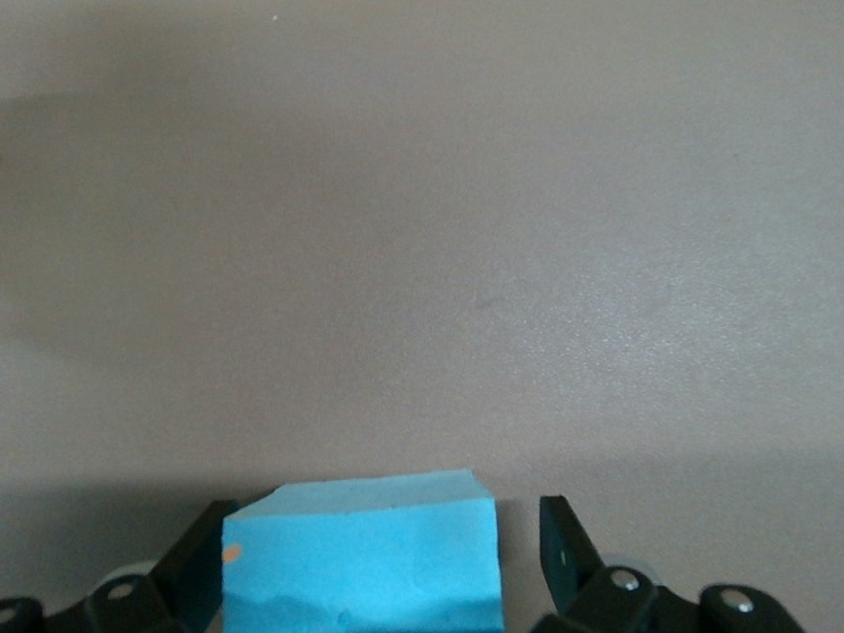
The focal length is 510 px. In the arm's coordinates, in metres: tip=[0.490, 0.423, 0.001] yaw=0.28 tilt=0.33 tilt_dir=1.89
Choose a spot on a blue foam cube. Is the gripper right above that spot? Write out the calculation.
Blue foam cube: at (363, 553)
Where the gripper would land: (391, 504)
Gap right in the picture ~ -0.003 m
Gap up in the picture ~ -0.004 m
Picture right, in the arm's axes = (cos(yaw), sin(yaw)) = (cos(0.28), sin(0.28)) = (0.961, 0.276)
Picture up, in the arm's axes = (-sin(yaw), cos(yaw)) = (-0.276, 0.961)
Move = gap right * picture right + gap up * picture up = -0.003 * (0.961, 0.276) + (-0.004) * (-0.276, 0.961) = (-0.002, -0.005) m
Goal = tip + move = (0.490, 0.423) + (-0.002, -0.005) = (0.488, 0.418) m
Distance to move = sqrt((-0.002)**2 + (-0.005)**2) = 0.005 m
Lined up (within 0.02 m)? 0.005 < 0.02, so yes
